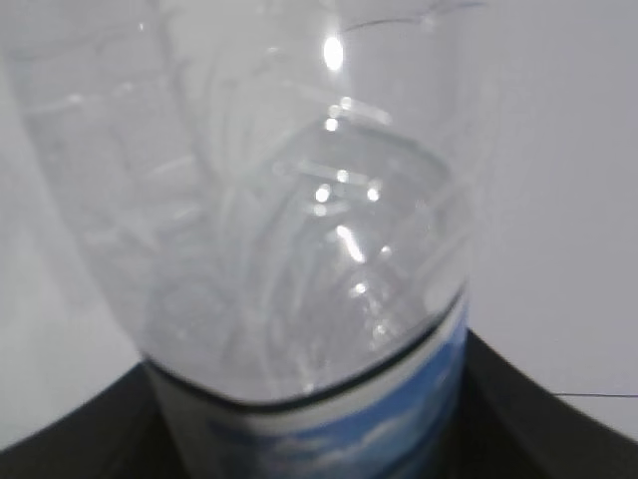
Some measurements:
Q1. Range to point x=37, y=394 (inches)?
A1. Approximately 11.8 in.

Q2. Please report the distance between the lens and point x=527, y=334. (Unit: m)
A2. 0.318 m.

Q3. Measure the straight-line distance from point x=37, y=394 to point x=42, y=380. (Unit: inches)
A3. I get 0.3 in.

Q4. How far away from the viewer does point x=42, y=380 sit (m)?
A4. Roughly 0.304 m from the viewpoint.

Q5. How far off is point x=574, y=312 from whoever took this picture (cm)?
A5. It's roughly 30.5 cm from the lens.

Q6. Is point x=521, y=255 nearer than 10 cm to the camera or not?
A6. No.

